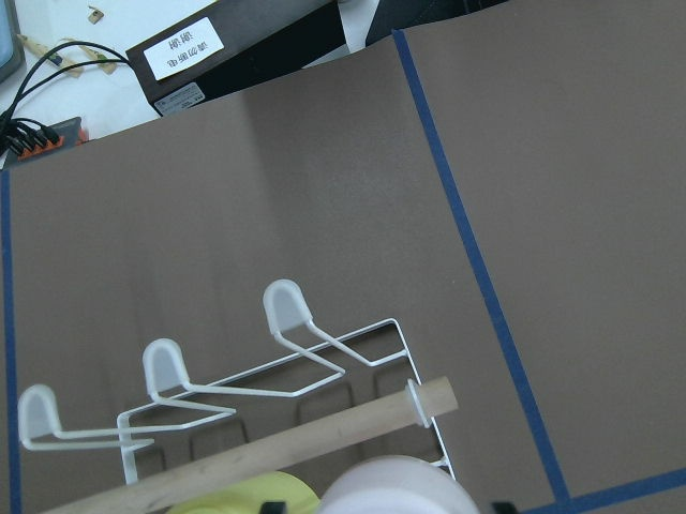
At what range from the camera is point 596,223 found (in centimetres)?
37.7

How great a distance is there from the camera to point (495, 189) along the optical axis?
0.40m

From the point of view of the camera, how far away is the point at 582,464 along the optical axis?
1.090 ft

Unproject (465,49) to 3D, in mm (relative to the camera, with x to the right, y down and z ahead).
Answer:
(107, -181, 435)

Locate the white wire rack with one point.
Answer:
(287, 305)

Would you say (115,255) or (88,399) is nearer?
(88,399)

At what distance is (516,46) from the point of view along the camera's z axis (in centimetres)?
42.8

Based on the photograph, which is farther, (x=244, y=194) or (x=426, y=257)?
(x=244, y=194)

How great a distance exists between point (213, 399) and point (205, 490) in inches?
7.29

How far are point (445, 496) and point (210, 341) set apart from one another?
26.9 centimetres

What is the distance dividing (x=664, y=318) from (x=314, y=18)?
0.43m

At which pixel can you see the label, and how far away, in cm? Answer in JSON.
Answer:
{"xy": [180, 50], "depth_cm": 53.3}

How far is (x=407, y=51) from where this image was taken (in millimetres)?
442

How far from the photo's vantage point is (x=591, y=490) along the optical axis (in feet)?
1.07

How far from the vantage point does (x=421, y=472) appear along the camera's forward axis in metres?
0.18

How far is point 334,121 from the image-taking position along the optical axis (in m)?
0.44

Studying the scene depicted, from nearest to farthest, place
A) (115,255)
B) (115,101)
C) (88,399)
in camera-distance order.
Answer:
(88,399) < (115,255) < (115,101)

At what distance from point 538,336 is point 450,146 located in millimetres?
168

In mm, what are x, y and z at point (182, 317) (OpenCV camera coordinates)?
(-133, 51, 409)
